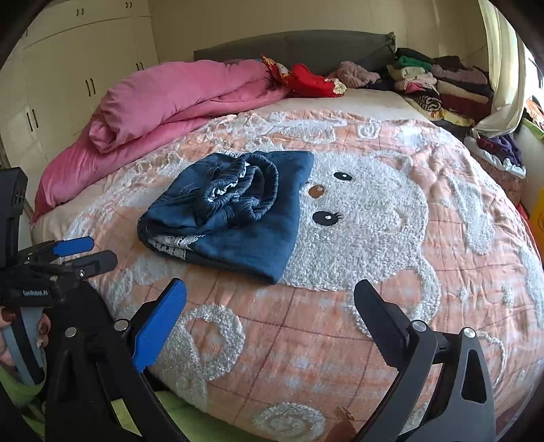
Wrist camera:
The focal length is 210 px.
Q: Say the depth of the pants at (234, 210). Answer in centimeters. A rough figure will do. Write numbers in words.
A: twenty-two centimetres
Q: please estimate depth for the spot at (279, 370)
Answer in centimeters. A rough figure will do. Write numbers in words.
A: fourteen centimetres
Q: Find the depth of the spot at (226, 231). Answer in centimeters. A rough figure will do. Write numbers in words.
A: twenty-three centimetres
